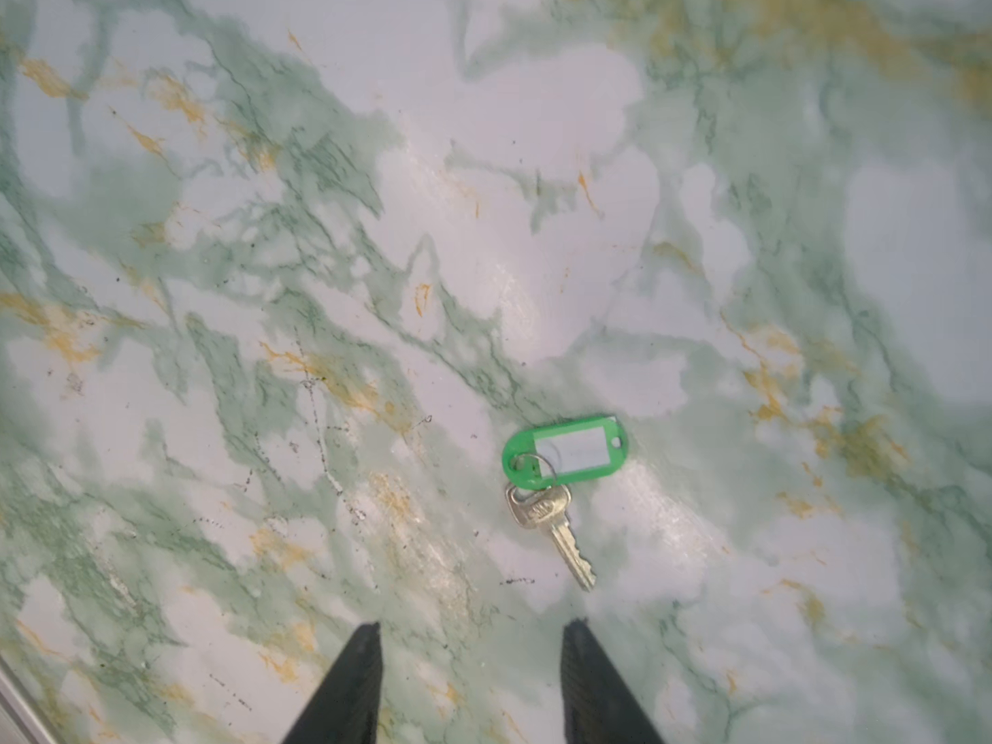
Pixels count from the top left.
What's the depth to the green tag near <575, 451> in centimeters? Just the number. 17.9
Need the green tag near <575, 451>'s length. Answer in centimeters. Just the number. 4.9
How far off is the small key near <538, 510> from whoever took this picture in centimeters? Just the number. 18.8
